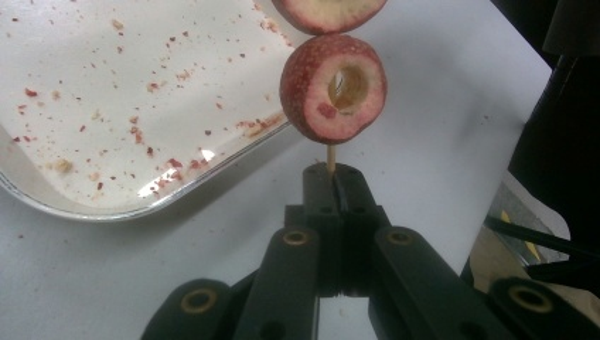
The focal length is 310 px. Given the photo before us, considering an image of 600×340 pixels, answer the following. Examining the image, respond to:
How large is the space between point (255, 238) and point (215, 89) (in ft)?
0.229

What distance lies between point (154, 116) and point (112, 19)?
51 mm

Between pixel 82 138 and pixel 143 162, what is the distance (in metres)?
0.021

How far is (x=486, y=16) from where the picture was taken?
34.9cm

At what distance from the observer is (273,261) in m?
0.062

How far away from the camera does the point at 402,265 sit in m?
0.060

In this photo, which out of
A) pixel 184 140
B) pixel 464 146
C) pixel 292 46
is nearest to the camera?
pixel 184 140

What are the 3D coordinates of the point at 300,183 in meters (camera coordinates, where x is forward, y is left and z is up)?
(0.144, 0.000, -0.006)

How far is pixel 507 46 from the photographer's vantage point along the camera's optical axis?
33.9cm

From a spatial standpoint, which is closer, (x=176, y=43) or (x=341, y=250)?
(x=341, y=250)

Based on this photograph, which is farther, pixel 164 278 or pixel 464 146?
pixel 464 146

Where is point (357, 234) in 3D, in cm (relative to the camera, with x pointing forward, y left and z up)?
(7.8, -1.5, -1.6)

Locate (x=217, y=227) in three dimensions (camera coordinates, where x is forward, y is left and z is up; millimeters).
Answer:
(118, 32, -22)

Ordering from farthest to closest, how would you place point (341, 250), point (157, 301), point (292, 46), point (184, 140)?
point (292, 46), point (184, 140), point (157, 301), point (341, 250)

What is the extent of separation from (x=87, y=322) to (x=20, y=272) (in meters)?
0.024

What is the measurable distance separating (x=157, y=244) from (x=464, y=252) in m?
0.160

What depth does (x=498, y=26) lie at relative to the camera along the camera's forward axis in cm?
35.2

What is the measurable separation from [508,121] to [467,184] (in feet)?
0.361

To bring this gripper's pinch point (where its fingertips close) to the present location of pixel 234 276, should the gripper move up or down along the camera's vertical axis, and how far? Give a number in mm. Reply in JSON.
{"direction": "down", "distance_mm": 32}

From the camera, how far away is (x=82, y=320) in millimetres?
90

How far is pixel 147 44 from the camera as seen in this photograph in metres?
0.135

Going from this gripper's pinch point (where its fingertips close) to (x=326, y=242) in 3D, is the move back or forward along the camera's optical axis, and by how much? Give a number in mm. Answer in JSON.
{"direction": "back", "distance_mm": 38}

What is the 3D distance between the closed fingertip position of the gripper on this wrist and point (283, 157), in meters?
0.039

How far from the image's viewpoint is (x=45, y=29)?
118 mm

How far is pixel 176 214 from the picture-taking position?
11.3cm

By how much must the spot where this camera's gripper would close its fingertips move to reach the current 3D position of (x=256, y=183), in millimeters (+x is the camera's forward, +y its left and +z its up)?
(20, 28, 2)

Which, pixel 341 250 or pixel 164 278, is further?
pixel 164 278
